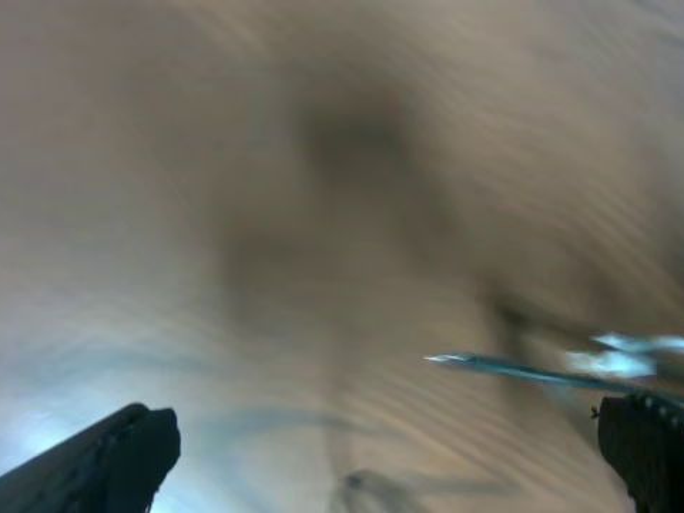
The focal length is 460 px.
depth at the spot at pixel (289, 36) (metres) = 0.309
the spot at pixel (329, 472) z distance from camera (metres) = 0.282
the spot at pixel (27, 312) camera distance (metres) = 0.250
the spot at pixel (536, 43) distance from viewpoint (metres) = 0.371
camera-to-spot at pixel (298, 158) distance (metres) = 0.301
